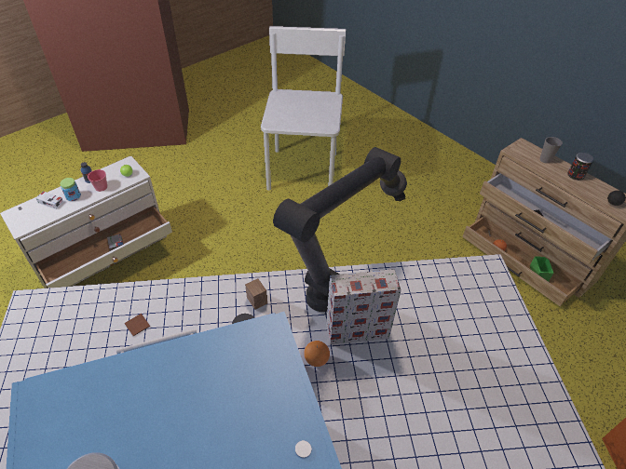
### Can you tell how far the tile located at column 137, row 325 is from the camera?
About 1.38 metres.

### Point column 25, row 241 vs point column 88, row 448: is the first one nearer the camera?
No.

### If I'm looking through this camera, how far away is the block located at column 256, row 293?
About 1.39 metres.

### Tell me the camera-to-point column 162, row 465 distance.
About 0.77 metres.

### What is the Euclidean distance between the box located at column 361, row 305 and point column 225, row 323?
About 0.39 metres.

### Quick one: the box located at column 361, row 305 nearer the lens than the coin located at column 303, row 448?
No.

